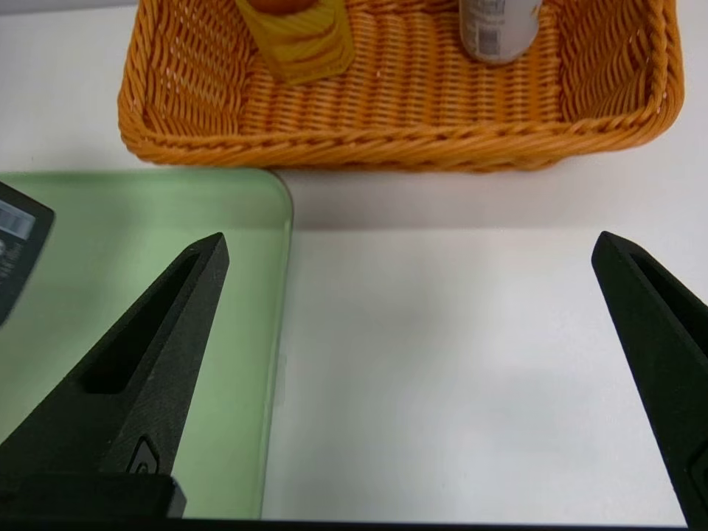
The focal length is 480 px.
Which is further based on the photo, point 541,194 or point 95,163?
point 95,163

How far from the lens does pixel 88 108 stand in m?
0.396

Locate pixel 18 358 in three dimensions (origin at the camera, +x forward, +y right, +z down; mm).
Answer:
(335, -232, 65)

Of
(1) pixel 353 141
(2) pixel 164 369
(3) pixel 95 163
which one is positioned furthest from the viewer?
(3) pixel 95 163

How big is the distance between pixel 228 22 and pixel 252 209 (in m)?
0.138

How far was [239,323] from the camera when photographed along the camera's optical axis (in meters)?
0.316

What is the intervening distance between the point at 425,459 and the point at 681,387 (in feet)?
0.702

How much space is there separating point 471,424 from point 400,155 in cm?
15.8

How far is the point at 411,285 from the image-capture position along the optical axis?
0.306 meters

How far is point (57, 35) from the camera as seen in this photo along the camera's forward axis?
16.81 inches

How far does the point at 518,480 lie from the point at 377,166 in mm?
211

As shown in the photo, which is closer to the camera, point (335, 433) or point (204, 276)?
point (204, 276)

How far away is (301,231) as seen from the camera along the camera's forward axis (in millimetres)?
330

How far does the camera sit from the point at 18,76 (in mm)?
420

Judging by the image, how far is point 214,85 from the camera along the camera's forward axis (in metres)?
0.335

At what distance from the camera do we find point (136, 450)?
0.071m

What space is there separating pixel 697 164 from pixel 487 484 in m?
0.239

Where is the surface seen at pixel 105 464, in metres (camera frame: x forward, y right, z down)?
(0.062, -0.032, 0.026)

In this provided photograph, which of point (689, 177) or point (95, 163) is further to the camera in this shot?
point (95, 163)

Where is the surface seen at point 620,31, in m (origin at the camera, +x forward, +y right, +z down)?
(0.258, 0.147, -0.129)

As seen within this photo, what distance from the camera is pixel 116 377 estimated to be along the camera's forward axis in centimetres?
8.1

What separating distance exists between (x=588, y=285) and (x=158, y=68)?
292 millimetres

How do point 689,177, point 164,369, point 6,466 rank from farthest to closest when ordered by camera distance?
point 689,177 → point 164,369 → point 6,466
